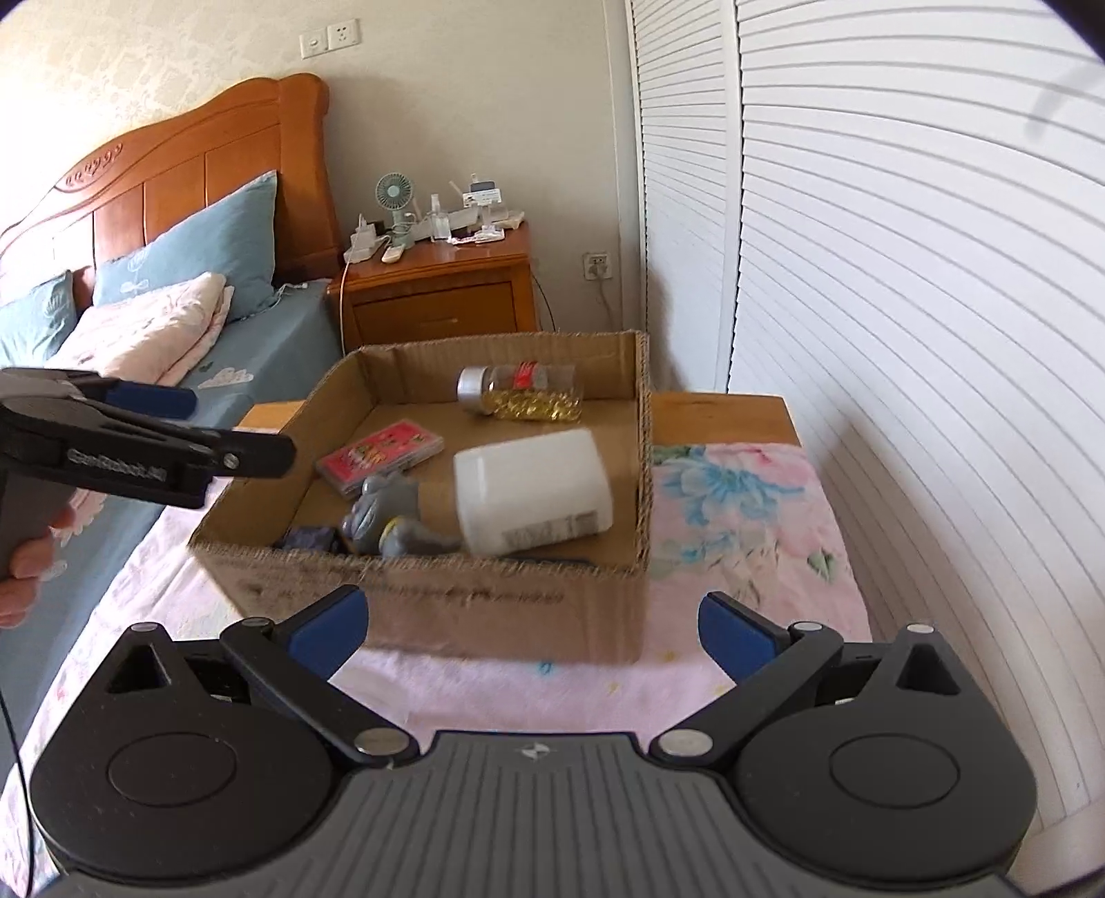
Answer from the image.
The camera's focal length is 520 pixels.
How far is the red card pack at [405, 444] from where the picture was taken?
=> 386 mm
Tell me how far it is between the red card pack at [405, 444] and the jar at [531, 391].
=> 105 mm
Is the breadth of the jar at [531, 391] smaller than 80 mm?
=> yep
Estimate the actual length of the jar at [531, 391].
=> 98 mm
Camera-wise, the brown box at [462, 606] or the jar at [531, 391], which is closer?
=> the brown box
